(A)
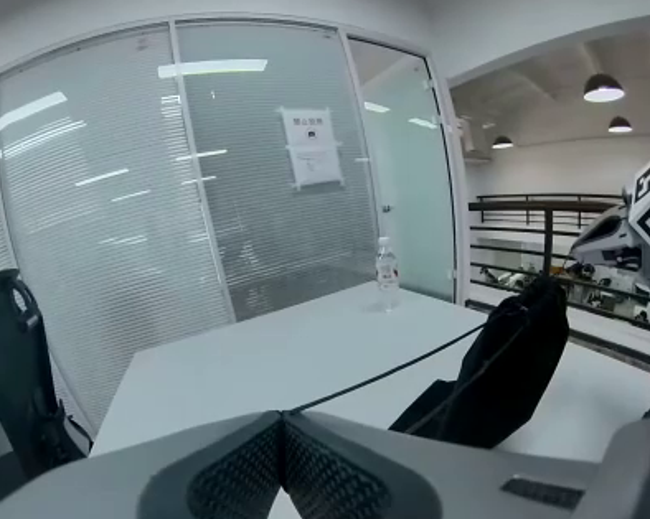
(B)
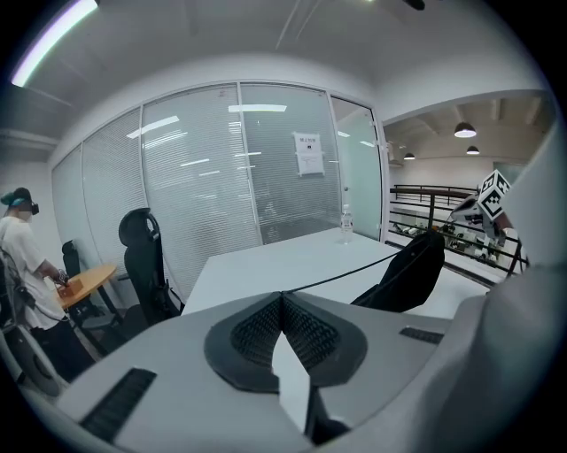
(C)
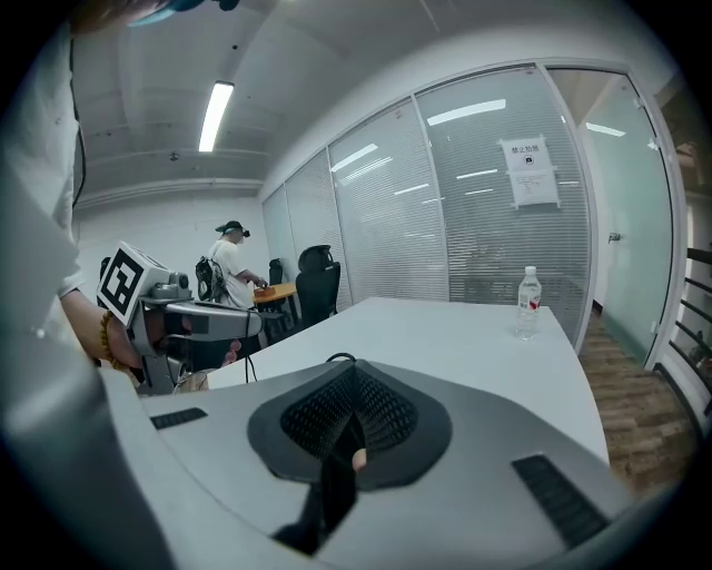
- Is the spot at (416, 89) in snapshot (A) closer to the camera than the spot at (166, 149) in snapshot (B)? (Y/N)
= N.
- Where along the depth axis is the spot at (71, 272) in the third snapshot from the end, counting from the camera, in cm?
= 86.2
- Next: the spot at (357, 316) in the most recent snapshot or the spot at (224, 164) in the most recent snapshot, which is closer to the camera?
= spot at (357, 316) in the most recent snapshot
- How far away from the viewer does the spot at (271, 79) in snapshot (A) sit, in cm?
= 129.6
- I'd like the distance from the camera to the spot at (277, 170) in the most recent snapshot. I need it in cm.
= 242.4
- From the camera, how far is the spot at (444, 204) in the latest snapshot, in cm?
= 112.0
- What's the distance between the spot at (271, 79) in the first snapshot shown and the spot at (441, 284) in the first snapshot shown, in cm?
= 215.9
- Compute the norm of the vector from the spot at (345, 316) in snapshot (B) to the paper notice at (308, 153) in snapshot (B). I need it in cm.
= 158.2
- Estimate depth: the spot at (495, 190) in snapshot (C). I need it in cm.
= 86.8
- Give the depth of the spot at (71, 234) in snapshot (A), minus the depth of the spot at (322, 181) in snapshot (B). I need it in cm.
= -63.0
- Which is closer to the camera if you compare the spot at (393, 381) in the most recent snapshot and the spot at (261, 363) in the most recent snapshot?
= spot at (393, 381) in the most recent snapshot
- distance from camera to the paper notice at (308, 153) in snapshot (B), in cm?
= 136.2
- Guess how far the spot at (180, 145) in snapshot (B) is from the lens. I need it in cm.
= 98.1
